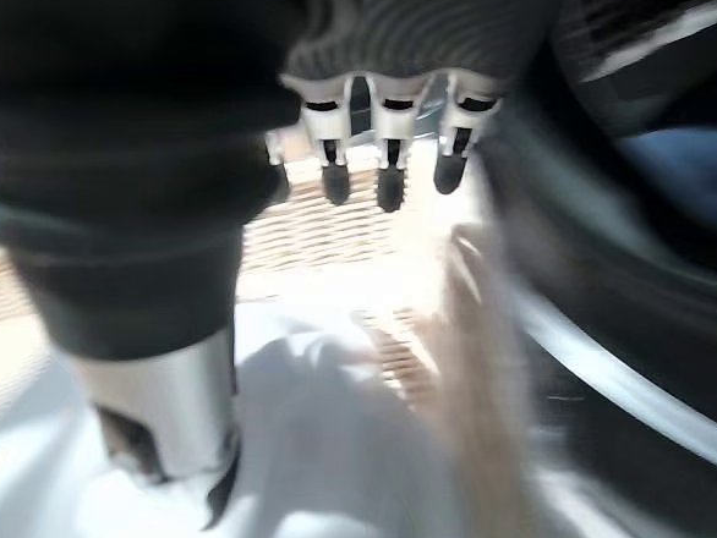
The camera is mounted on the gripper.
Tell me the distance from the viewpoint to point (176, 340). Write numbers in words.
seven centimetres

Of point (69, 339) and point (535, 477), which is a longer way from the camera?
point (535, 477)

whats closer to the camera point (534, 454) or point (143, 202)
point (143, 202)

In this photo, does point (5, 168) lie less than 7 centimetres from the point the shot was taken from? (yes/no)
yes

Can you tell if point (207, 270) is more than 10 centimetres away from the camera? (yes/no)
no

how far is point (207, 270) from point (534, 454) in real life
Write numbers in words.
sixteen centimetres

Any idea how far point (5, 168) is from point (176, 340)? Write numbers in words.
three centimetres

need distance point (143, 202) to point (535, 477)
Write numbers in words.
eighteen centimetres

